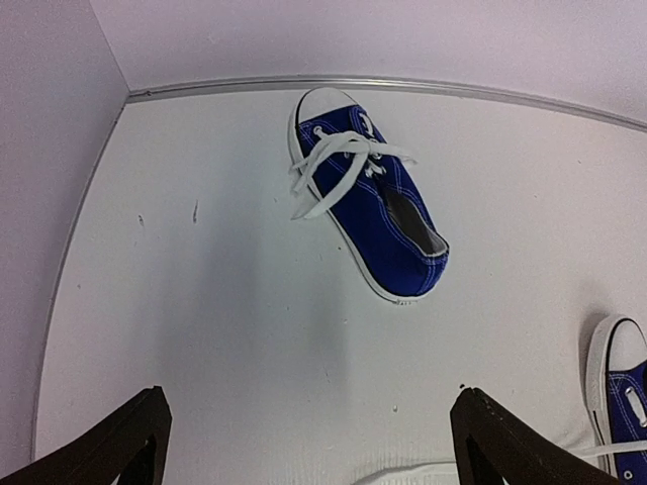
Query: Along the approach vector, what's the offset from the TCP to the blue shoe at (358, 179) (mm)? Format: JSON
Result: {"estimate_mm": 211}
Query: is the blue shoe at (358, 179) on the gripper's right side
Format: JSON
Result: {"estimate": true}
